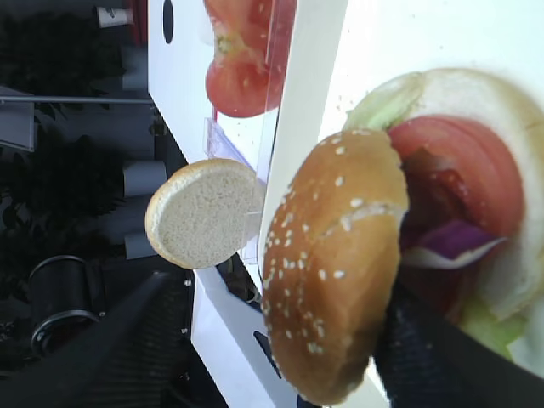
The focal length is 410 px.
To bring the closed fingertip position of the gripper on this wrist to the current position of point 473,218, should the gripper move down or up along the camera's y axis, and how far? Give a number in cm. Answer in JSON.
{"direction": "up", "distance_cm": 2.5}

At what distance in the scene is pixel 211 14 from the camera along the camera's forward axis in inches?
8.69

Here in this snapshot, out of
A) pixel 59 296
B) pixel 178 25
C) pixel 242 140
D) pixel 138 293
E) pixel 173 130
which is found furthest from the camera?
pixel 173 130

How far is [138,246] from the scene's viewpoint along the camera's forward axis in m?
3.628

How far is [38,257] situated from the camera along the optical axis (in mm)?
3447

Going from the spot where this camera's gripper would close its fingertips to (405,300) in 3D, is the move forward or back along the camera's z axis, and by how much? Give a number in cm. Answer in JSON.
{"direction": "back", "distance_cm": 2.1}

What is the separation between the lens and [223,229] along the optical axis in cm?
30.2

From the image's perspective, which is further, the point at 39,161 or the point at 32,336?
the point at 39,161

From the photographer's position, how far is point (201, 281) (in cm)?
42.6

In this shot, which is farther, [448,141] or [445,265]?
[448,141]

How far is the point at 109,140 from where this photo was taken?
11.630 ft

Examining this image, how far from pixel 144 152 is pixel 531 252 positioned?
3783 millimetres

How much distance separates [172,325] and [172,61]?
1.640 feet

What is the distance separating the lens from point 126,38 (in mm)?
3034

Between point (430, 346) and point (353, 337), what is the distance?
25mm

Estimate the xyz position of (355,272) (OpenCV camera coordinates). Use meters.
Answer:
(0.020, 0.019, 0.100)

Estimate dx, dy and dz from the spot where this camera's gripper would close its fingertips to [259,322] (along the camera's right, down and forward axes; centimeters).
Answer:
(-1.5, 10.7, 32.3)

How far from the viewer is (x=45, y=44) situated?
2.828 m

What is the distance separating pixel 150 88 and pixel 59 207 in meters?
3.182

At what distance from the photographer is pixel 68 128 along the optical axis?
3.401 m

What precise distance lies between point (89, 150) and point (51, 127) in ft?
1.082

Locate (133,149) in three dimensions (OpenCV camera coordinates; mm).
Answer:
(-1228, -368, 3638)

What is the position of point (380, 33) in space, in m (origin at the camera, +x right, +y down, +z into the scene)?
(0.048, -0.071, 0.189)

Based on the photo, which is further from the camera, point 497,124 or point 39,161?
point 39,161

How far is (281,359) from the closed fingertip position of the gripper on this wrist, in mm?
24

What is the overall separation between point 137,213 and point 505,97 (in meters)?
3.846

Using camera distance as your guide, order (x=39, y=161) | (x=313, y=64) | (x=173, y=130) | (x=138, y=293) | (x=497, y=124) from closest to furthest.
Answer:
(x=138, y=293) < (x=497, y=124) < (x=313, y=64) < (x=173, y=130) < (x=39, y=161)
